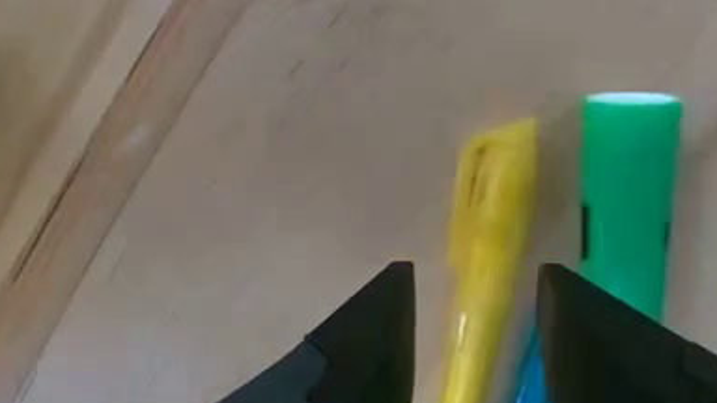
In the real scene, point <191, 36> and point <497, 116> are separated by 6.2 cm, point to point.
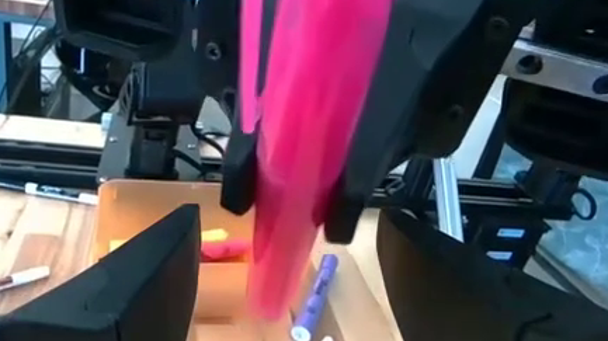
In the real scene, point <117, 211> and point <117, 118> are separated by 21.7 cm, point to point.
